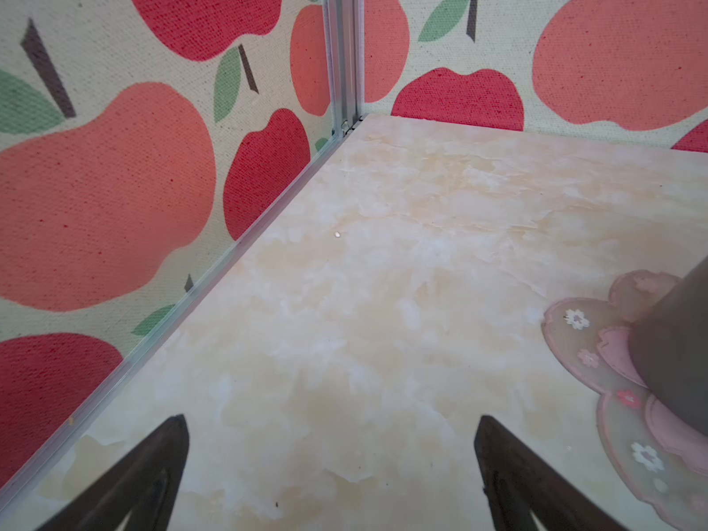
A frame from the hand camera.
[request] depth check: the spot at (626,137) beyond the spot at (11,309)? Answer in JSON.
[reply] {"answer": true}
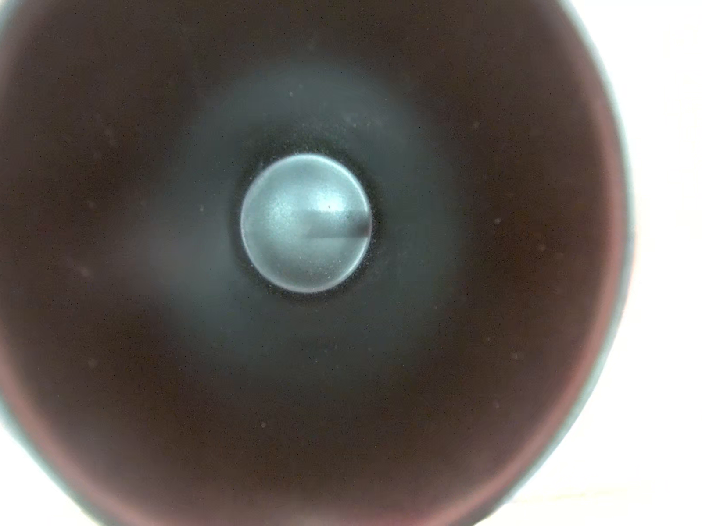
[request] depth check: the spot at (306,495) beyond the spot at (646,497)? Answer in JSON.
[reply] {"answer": false}
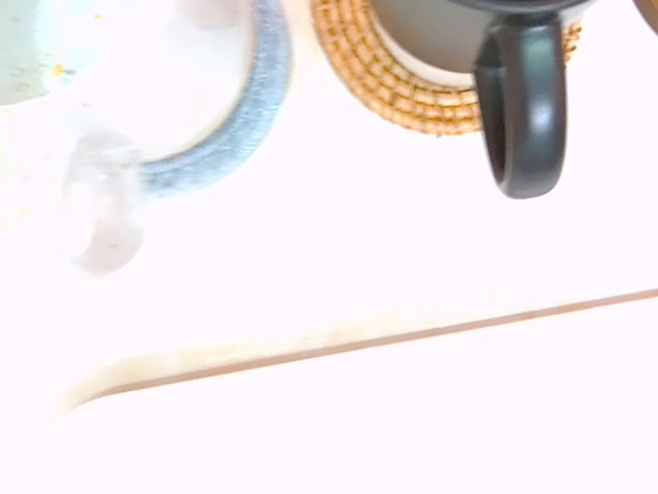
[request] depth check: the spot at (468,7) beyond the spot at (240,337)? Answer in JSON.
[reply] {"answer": false}
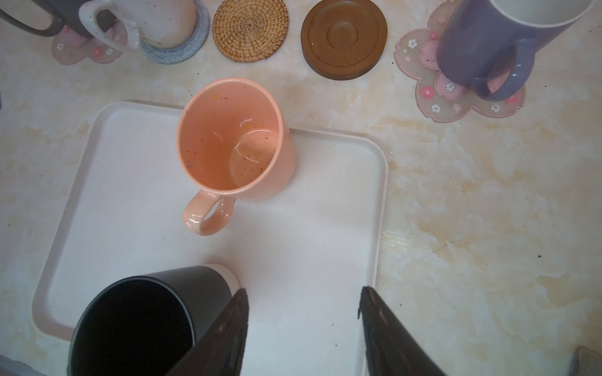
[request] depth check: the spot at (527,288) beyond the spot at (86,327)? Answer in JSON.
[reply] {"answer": true}
